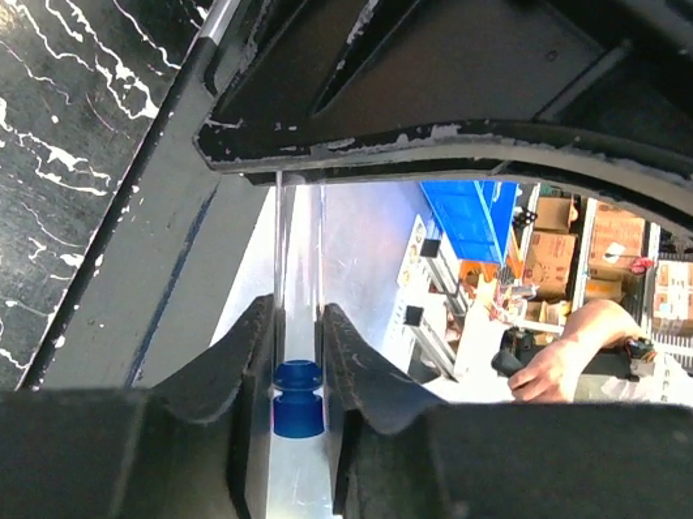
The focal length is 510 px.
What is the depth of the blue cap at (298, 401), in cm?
11.9
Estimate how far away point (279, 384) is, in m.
0.122
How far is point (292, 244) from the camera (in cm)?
12.2
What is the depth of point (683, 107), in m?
0.072
